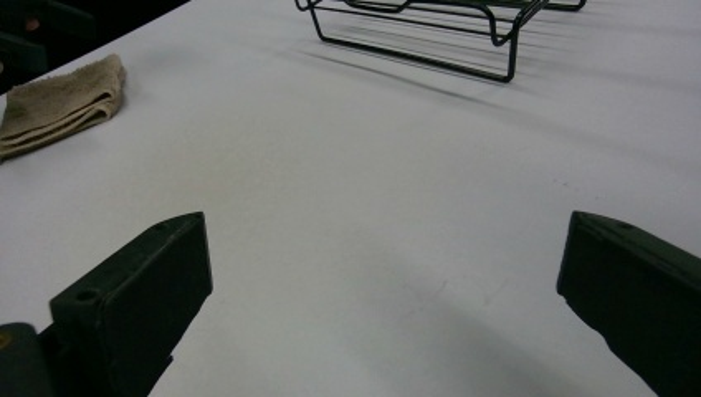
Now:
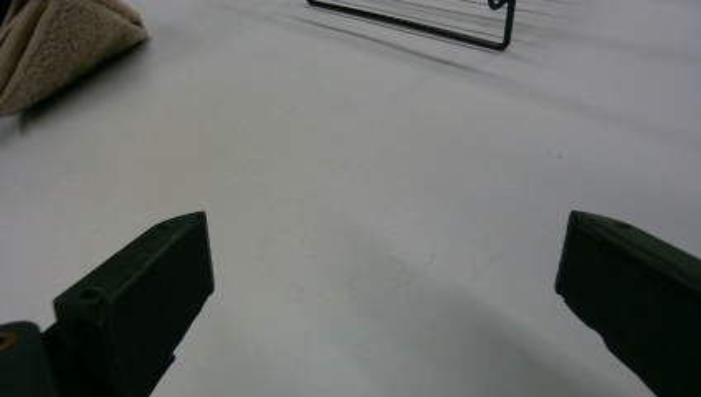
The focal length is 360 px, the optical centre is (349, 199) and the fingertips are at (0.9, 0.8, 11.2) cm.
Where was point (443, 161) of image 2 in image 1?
[453, 189]
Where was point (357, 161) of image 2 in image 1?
[370, 190]
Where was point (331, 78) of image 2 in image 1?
[344, 111]
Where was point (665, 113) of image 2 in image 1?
[666, 142]
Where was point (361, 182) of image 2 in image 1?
[374, 210]
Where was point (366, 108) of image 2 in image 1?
[377, 139]
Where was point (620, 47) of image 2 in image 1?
[621, 78]
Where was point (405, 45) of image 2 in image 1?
[415, 78]
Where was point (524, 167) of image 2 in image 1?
[532, 195]
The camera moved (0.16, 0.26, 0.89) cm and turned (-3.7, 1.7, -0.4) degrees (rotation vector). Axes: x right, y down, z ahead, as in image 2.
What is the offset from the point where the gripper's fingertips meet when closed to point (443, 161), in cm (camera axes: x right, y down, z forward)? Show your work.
Match in image 1: (453, 189)
Lens distortion: small
With the camera's turn undone = (453, 189) rotated by (3.7, -1.7, 0.4) degrees = (442, 167)
Disparity in y = 167 - 161 = 6 px, too small to triangulate
Depth ≈ 18.6 cm
Right of the camera = (x - centre x) * depth / focal length = (443 - 349) * 18.6 / 360 = 4.9 cm
Down from the camera = (y - centre y) * depth / focal length = (161 - 199) * 18.6 / 360 = -2.0 cm
Offset = (right, down, depth) - fingertips = (4.9, -2.0, 18.6) - (0.9, 0.8, 11.2) = (4.0, -2.8, 7.4) cm
Between the fingers? no
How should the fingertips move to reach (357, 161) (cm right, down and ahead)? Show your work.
Match in image 1: (370, 190)
Lens distortion: small
With the camera's turn undone = (370, 190) rotated by (3.7, -1.7, 0.4) degrees = (359, 167)
Disparity in y = 167 - 161 = 6 px, too small to triangulate
Depth ≈ 19.9 cm
Right of the camera = (x - centre x) * depth / focal length = (357 - 349) * 19.9 / 360 = 0.4 cm
Down from the camera = (y - centre y) * depth / focal length = (161 - 199) * 19.9 / 360 = -2.1 cm
Offset = (right, down, depth) - fingertips = (0.4, -2.1, 19.9) - (0.9, 0.8, 11.2) = (-0.5, -2.9, 8.7) cm
Between the fingers? no
